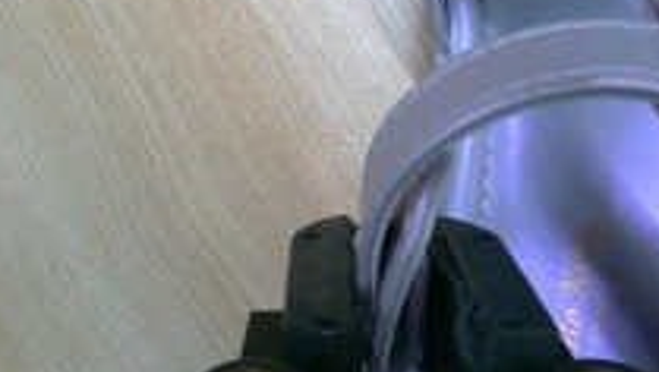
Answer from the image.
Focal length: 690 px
Question: Need to know if pixel 616,291 is further from the camera than pixel 200,241.
A. Yes
B. No
Answer: B.

Question: Tell me the distance from the viewpoint to pixel 215,64.
A. 5.5 inches
B. 2.5 inches
Answer: A.

Question: From the camera's point of view, is pixel 127,61 more than 10 inches away?
A. Yes
B. No
Answer: B.

Question: what is distance of pixel 39,269 to the camera
A. 5.4 inches
B. 15.9 inches
C. 27.2 inches
D. 9.3 inches
Answer: A.

Question: I want to know how far pixel 162,14 is from the camera.
A. 5.6 inches
B. 2.6 inches
Answer: A.

Question: Distance of pixel 436,36 from the lens?
A. 5.2 inches
B. 2.7 inches
C. 0.7 inches
D. 1.4 inches
Answer: A.

